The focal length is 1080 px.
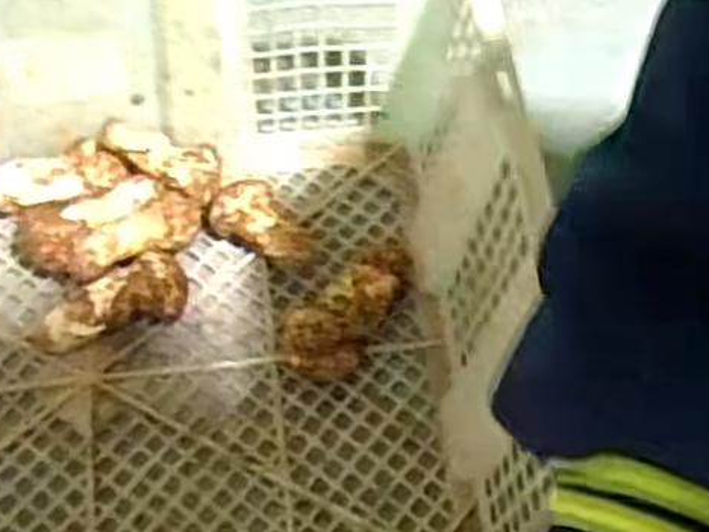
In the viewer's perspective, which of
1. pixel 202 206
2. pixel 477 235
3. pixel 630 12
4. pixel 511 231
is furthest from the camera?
pixel 630 12

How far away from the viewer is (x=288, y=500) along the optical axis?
23.11 inches

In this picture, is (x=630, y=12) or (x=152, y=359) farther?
(x=630, y=12)

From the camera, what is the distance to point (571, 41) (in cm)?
73.8

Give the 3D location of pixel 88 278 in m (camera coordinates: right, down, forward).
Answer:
(-0.152, 0.007, 0.618)

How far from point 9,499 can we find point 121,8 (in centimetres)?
27.4

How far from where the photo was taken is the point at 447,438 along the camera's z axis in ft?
1.999

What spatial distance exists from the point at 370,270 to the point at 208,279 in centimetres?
10.1

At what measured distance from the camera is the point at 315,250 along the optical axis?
0.656 m

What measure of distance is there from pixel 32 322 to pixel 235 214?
136 mm

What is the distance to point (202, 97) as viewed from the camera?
642 millimetres

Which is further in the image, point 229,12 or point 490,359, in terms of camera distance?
point 229,12

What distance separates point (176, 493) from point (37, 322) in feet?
0.450

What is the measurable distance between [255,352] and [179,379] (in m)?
0.047

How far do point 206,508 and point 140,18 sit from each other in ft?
0.887

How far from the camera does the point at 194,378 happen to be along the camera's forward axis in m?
0.623

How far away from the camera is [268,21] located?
0.618 meters

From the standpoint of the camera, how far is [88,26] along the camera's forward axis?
60.1cm

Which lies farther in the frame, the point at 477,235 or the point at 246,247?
the point at 246,247

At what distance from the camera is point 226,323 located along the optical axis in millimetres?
643

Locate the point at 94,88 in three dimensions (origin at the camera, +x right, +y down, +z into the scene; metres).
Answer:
(-0.154, -0.105, 0.643)

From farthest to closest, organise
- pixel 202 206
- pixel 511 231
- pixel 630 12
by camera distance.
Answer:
pixel 630 12 → pixel 202 206 → pixel 511 231

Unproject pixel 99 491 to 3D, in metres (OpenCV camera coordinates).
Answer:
(-0.139, 0.123, 0.583)
